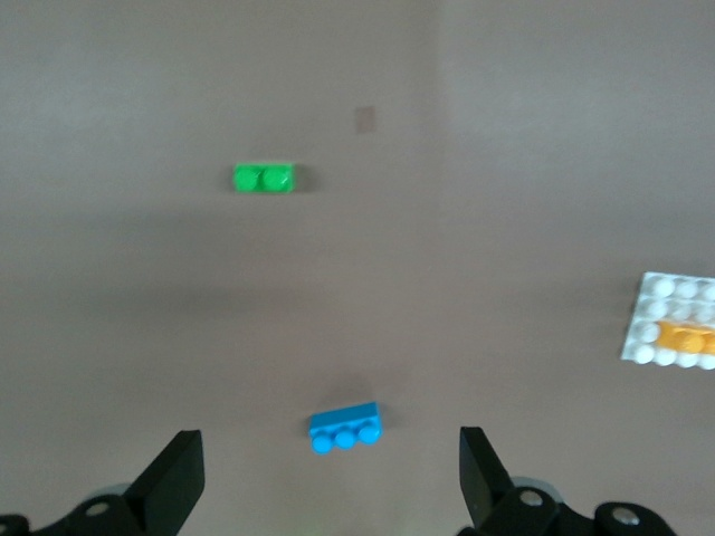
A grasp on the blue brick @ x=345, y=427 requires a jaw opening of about 5.5 centimetres.
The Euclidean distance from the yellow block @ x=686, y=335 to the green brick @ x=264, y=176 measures 55.6 centimetres.
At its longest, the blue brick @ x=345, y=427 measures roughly 9.8 centimetres.
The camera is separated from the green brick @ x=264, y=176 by 48.2 centimetres.
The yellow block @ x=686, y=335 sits 54.3 centimetres from the camera.
